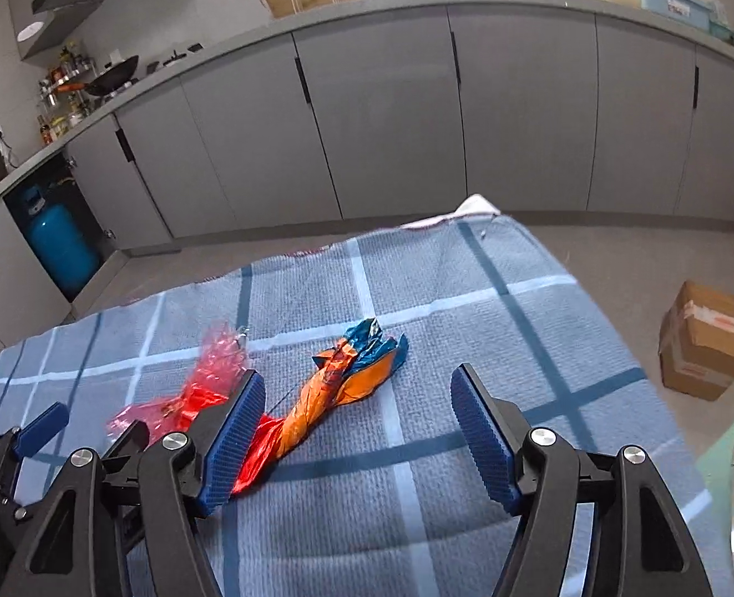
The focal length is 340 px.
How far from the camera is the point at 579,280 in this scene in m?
0.875

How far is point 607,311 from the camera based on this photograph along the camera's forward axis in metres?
0.780

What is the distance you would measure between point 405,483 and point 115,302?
1639 mm

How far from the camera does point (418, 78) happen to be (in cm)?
78.3

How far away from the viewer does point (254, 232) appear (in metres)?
1.288

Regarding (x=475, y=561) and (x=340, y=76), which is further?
(x=340, y=76)

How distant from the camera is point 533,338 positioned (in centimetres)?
21.6

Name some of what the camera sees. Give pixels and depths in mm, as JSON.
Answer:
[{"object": "orange foil wrapper", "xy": [335, 393], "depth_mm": 201}]

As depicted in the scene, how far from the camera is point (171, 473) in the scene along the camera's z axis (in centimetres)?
6.2

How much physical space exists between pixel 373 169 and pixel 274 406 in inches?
36.73

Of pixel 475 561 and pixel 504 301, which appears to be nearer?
pixel 475 561

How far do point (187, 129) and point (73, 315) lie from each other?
1080 mm

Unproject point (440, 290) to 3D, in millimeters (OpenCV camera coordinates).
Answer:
(57, -6, 265)

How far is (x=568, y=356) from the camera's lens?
7.87 inches

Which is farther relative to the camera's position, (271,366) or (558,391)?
(271,366)

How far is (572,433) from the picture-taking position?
0.534 feet

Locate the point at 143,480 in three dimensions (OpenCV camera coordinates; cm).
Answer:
(-5.0, 4.2, 5.7)

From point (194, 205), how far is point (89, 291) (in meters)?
0.790
